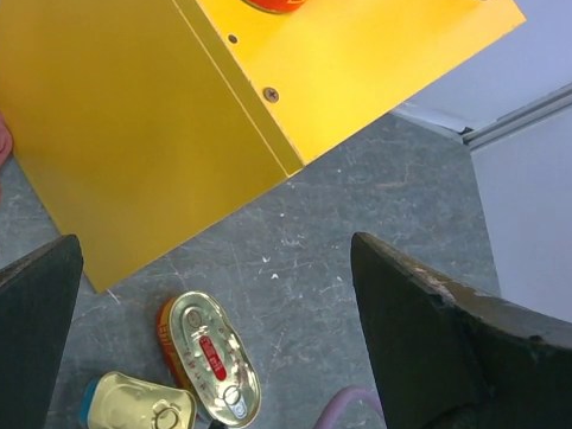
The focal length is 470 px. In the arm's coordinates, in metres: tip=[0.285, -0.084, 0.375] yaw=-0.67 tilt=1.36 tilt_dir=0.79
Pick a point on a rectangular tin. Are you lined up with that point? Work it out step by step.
Rectangular tin: at (204, 352)
Spot straight below the gripper: (31, 352)
Offset right in the picture ≈ 0.165 m
Offset up in the picture ≈ 0.004 m
Picture right, in the arm's axes = (cos(yaw), sin(yaw)) = (cos(-0.67), sin(-0.67)) = (0.784, -0.621)
Picture up, in the arm's axes = (-sin(yaw), cos(yaw)) = (0.621, 0.784)
Move = offset right × picture right + offset up × picture up = 0.165 × (0.784, -0.621) + 0.004 × (0.621, 0.784) = (0.132, -0.099) m
Goal = tip + move = (0.285, -0.084) + (0.132, -0.099) = (0.417, -0.183) m
Length of the move = √(0.132² + (-0.099)²) = 0.165 m
Lined up (within 0.02 m)? 0.165 ≥ 0.02, so no
